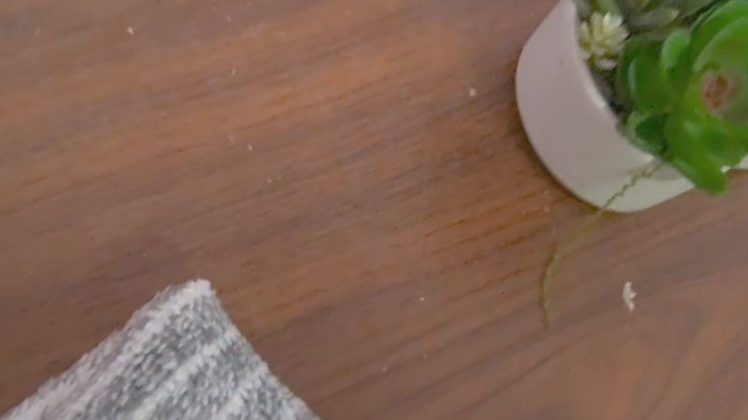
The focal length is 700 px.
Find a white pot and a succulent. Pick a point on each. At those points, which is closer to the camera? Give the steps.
White pot: pixel (583, 146), depth ≈ 25.9 cm
Succulent: pixel (708, 107), depth ≈ 22.1 cm
Compare the depths: 22.1 < 25.9
Closer: succulent
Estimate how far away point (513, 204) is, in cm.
27.2
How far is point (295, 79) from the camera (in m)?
0.252
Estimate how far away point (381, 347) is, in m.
0.228
